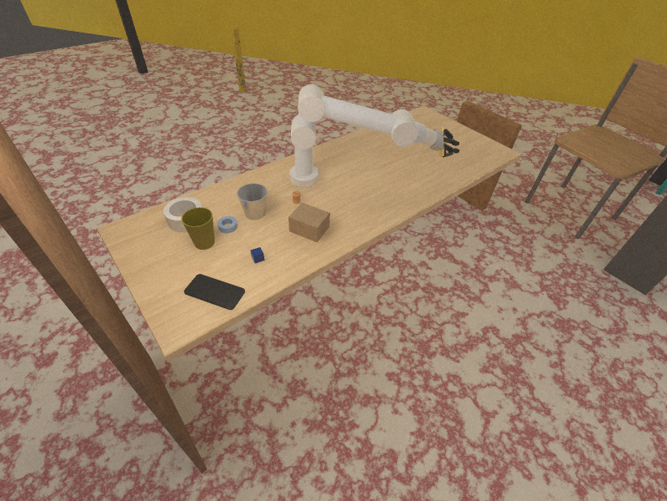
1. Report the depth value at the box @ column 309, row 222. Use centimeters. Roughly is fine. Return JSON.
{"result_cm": 107}
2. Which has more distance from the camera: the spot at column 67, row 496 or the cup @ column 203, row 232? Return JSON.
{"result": "spot at column 67, row 496"}
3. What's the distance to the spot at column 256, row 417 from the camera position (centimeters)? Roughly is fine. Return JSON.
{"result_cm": 144}
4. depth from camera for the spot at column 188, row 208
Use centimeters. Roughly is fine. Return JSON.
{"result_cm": 115}
